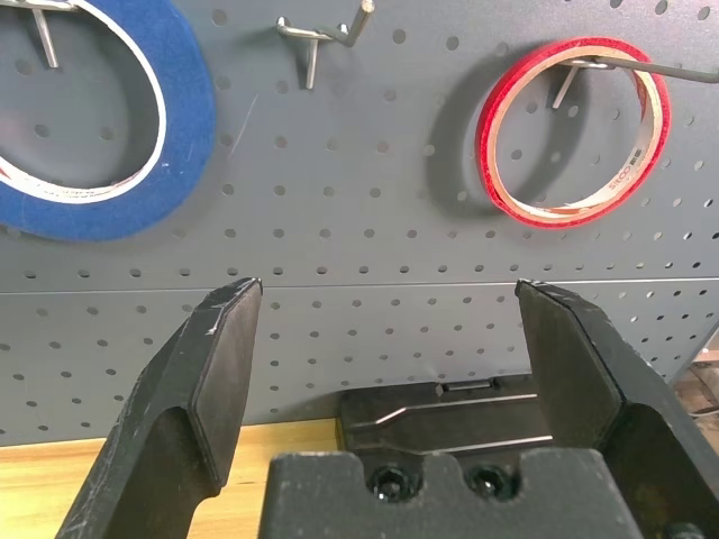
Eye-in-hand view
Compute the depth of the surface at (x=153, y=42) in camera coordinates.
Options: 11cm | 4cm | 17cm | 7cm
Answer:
17cm
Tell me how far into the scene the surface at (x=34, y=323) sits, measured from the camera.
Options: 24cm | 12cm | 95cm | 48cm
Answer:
24cm
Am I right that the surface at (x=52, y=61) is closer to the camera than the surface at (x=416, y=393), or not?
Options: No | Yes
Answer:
Yes
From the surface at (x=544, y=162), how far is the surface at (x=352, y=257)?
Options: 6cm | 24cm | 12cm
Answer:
12cm
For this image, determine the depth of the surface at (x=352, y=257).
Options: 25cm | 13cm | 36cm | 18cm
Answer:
25cm
